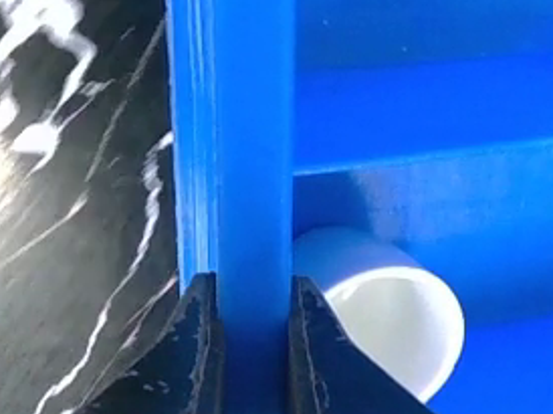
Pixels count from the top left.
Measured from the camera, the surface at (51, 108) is 18.3 cm away.
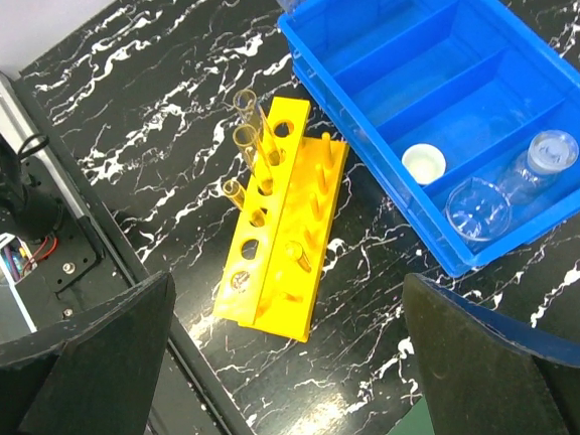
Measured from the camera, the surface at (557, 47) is 47.9 cm away.
